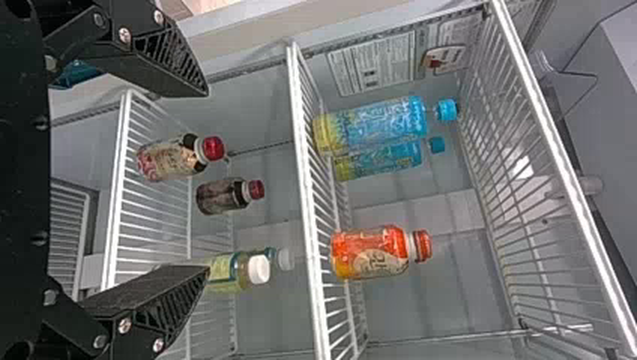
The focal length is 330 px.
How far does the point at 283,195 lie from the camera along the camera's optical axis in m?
0.778

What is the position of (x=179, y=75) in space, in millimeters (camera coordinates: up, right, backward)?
(49, -68, -154)

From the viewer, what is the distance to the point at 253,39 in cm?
47.8

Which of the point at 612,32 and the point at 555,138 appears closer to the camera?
the point at 555,138

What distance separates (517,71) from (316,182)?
28.5 cm

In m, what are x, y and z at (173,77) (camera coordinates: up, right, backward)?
(0.047, -0.070, -0.151)

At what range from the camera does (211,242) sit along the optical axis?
0.729m

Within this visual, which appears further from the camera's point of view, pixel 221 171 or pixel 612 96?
pixel 221 171

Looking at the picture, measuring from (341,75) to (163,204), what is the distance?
397 mm

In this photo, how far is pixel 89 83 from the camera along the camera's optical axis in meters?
0.514

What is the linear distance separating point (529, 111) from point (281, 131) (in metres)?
0.495

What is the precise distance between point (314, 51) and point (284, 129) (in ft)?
0.821

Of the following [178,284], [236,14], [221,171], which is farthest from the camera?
[221,171]

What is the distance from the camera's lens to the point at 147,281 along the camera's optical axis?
5.79 inches

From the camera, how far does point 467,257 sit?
660 millimetres

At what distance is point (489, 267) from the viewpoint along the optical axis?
64.8 centimetres

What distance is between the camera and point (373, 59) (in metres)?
0.548

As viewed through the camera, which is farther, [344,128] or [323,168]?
[323,168]

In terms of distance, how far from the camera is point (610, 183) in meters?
0.570

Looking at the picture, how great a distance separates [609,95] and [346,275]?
52.5 cm

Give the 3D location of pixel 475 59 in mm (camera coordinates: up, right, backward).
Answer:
(204, 259, -554)

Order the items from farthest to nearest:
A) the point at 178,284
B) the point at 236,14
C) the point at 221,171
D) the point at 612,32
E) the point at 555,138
the point at 221,171
the point at 612,32
the point at 236,14
the point at 555,138
the point at 178,284

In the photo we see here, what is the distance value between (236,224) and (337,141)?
42.0cm
